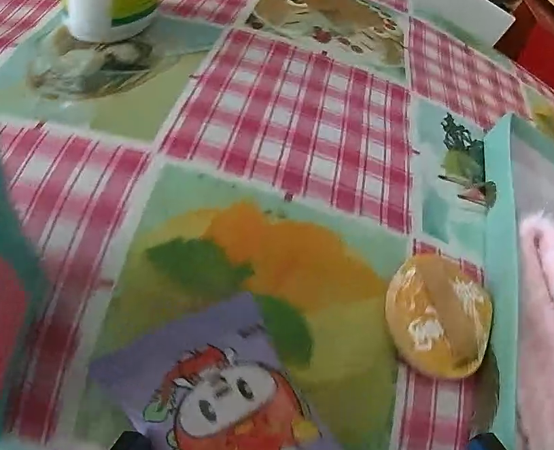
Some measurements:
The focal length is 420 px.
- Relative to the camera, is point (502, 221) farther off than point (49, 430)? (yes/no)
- yes
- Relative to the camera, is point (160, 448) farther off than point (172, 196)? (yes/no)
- no
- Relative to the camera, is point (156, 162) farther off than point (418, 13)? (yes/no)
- no
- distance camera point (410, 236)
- approx. 0.191 meters
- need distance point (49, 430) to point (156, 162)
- approx. 0.114 meters
